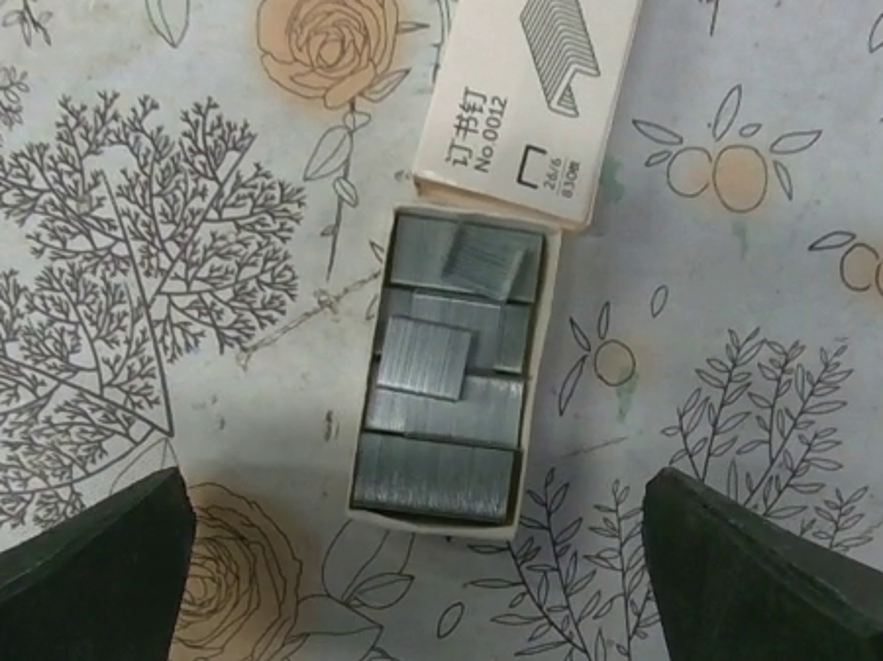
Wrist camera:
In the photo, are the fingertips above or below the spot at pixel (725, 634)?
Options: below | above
above
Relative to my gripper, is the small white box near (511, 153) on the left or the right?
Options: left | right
right
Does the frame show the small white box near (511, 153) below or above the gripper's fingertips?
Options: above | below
above
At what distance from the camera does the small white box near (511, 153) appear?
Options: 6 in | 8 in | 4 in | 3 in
6 in
